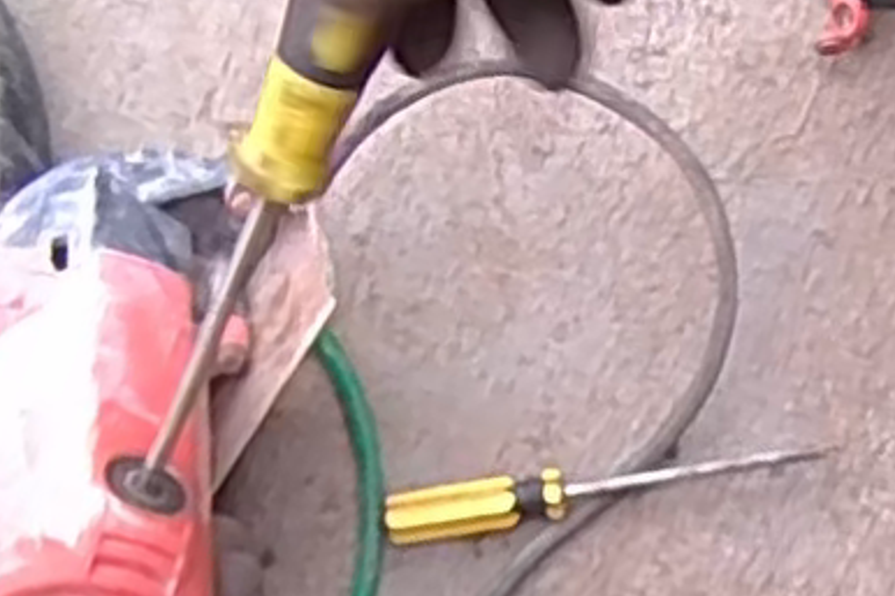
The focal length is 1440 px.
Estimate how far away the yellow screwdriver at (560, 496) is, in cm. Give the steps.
Edges: (382, 522), (827, 456)
True size across the line of sight ≈ 16.6 cm
Size in the image = √((827 − 382)² + (522 − 456)²) = 450 px
Distance = focal length × true size / size in the image = 1440 × 16.6 / 450 = 53.1 cm
